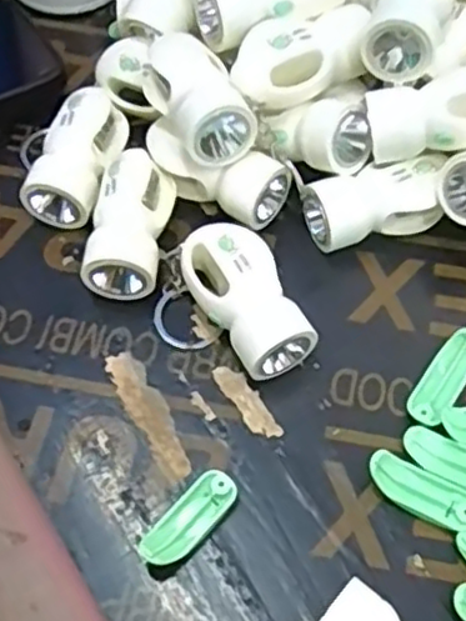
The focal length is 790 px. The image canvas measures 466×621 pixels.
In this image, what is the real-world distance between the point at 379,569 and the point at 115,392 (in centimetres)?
12.0

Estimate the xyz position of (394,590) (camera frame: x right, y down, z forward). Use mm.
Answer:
(57, 98, 273)

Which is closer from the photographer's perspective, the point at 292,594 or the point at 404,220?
the point at 292,594

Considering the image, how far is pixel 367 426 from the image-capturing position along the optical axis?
30.5 centimetres

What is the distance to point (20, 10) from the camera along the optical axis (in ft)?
1.355

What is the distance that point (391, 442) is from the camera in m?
0.300

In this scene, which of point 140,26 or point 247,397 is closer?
point 247,397

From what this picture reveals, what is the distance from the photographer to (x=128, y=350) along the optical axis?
1.055ft

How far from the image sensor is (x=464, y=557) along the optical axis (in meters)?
0.275

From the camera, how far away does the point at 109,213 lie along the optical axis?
32.6 cm

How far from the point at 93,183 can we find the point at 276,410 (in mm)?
125

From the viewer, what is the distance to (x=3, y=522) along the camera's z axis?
0.900ft

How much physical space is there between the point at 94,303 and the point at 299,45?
135mm

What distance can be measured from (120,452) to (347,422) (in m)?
0.088

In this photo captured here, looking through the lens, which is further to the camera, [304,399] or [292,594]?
[304,399]

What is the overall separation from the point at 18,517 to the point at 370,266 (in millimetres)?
175

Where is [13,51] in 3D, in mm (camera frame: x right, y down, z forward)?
(-116, -136, 423)

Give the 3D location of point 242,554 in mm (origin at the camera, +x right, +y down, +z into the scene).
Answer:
(4, 87, 281)

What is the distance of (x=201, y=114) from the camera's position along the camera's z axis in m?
0.311

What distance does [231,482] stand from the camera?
0.944 ft

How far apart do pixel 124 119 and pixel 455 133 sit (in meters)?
0.150

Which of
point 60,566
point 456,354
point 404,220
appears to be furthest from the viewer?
point 404,220

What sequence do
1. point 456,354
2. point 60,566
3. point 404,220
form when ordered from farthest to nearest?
point 404,220 > point 456,354 > point 60,566
